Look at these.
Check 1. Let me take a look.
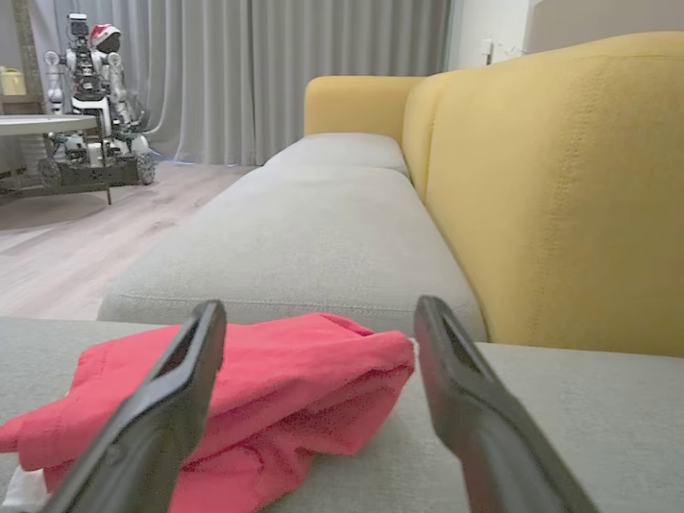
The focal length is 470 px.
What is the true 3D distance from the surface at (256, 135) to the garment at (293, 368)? 3730 mm
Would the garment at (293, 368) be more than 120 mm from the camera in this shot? Yes
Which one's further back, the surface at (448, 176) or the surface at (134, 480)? The surface at (448, 176)
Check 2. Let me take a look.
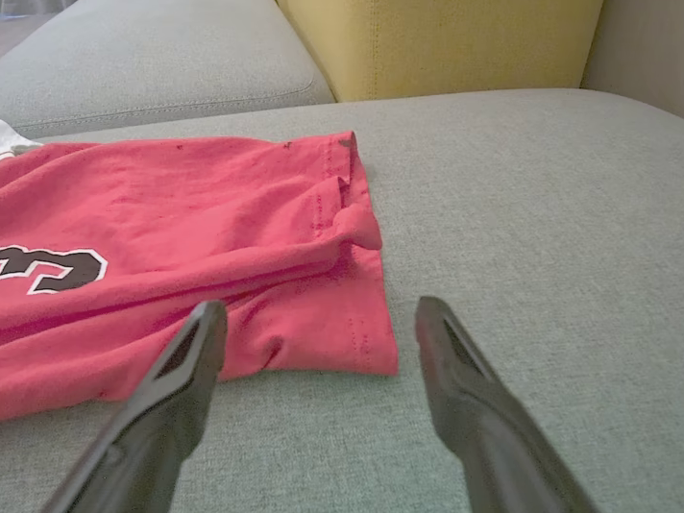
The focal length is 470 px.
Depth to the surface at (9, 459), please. 167 mm
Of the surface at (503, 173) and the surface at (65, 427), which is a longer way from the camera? The surface at (503, 173)
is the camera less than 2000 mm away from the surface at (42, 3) No
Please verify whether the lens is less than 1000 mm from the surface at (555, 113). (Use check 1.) Yes
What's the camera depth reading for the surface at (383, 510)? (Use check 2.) 161 mm
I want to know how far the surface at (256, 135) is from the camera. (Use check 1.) 3772 mm
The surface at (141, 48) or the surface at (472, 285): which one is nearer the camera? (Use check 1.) The surface at (472, 285)
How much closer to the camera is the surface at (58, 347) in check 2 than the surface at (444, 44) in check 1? 3295 mm
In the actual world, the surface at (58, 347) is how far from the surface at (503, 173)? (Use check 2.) 278 mm
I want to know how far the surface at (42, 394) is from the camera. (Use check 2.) 167 mm
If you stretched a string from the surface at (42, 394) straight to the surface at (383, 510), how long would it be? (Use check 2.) 131 mm
